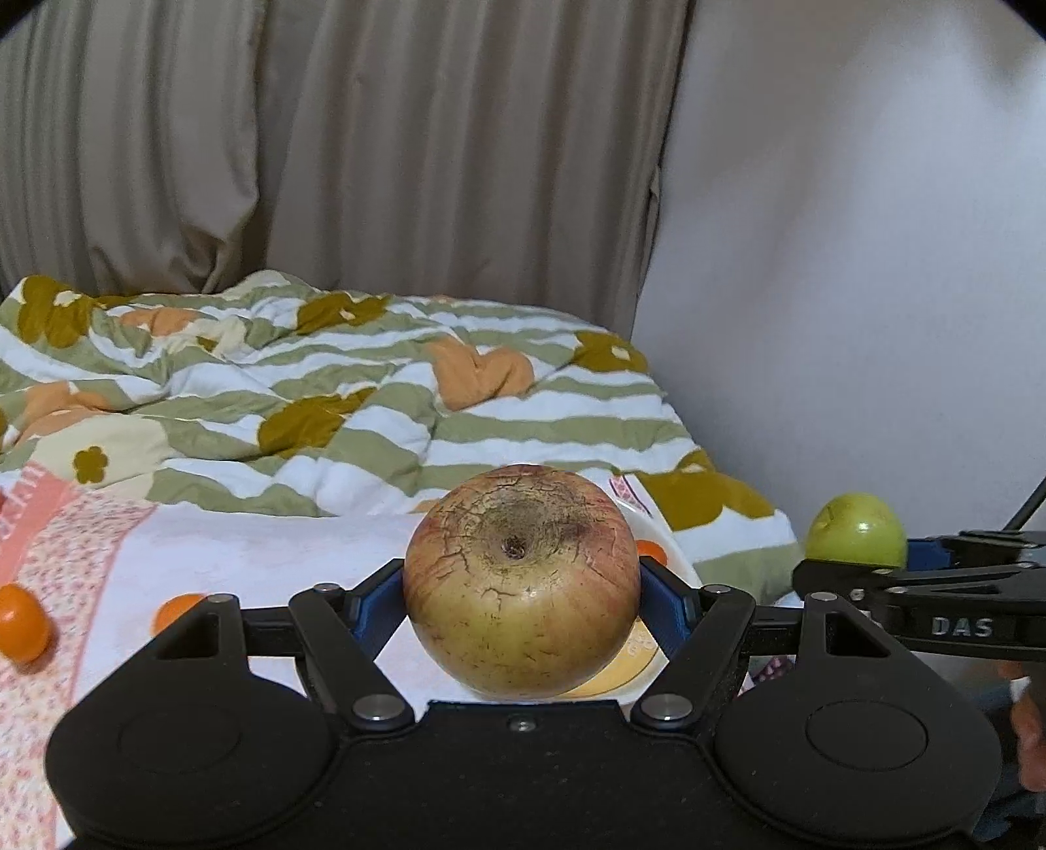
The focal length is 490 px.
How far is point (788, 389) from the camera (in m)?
0.84
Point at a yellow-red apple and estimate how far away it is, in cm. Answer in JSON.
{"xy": [522, 582], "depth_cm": 11.6}
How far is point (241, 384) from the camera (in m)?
0.76
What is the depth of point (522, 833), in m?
0.04
